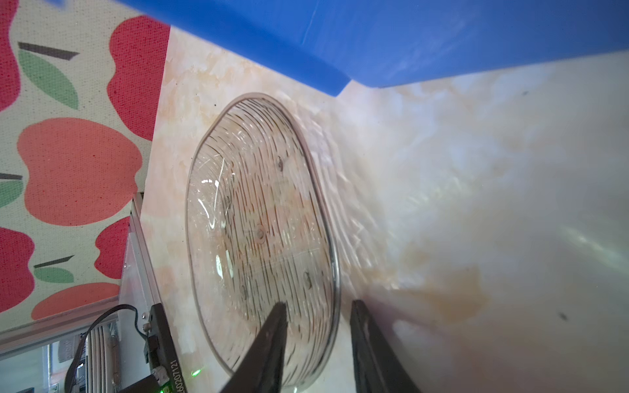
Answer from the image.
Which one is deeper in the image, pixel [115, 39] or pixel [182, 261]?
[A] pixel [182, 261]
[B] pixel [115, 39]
B
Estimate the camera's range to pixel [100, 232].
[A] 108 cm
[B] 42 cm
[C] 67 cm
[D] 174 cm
B
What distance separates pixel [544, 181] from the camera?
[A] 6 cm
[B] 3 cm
A
